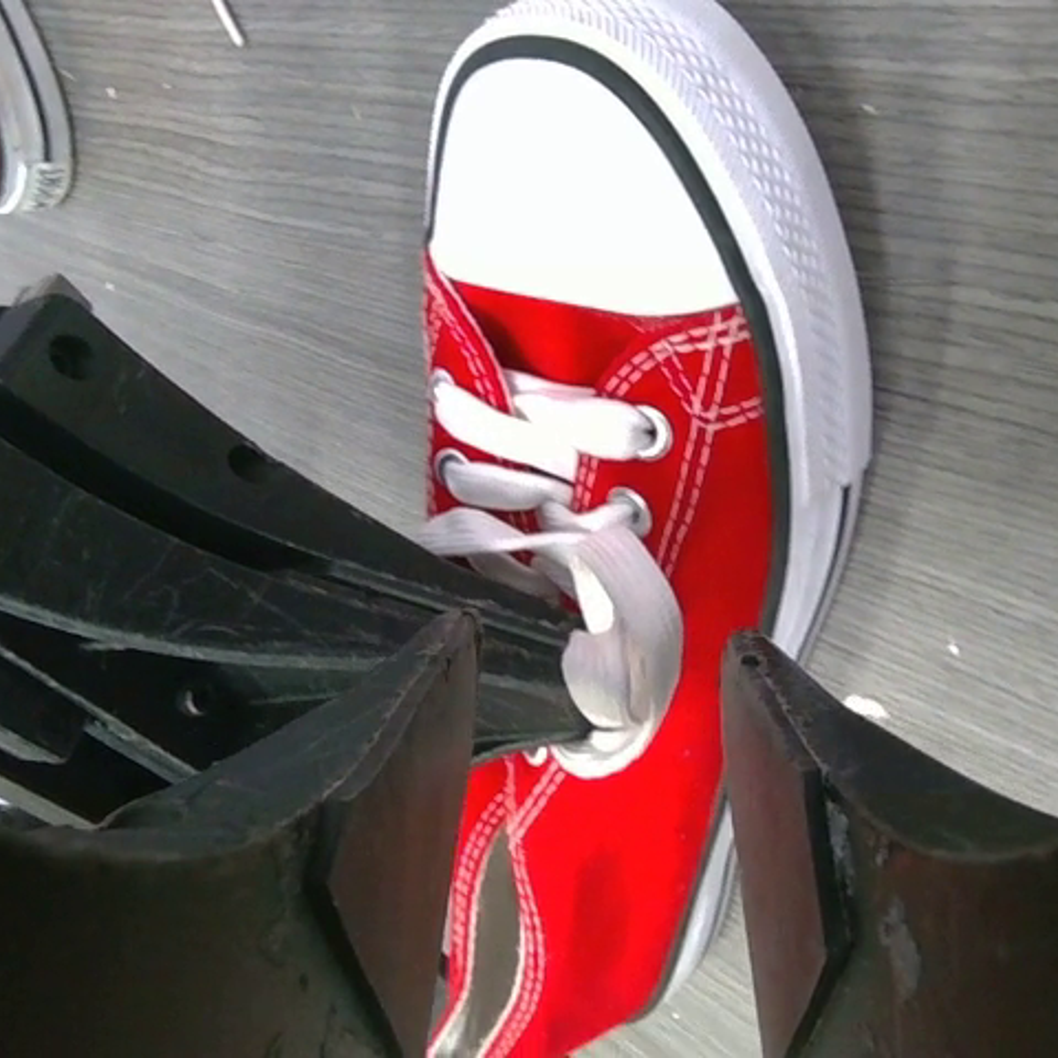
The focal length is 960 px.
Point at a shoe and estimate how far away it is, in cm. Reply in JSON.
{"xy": [644, 296], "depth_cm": 15.8}
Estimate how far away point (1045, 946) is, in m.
0.041
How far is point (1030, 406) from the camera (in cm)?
16.5
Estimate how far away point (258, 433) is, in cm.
32.7
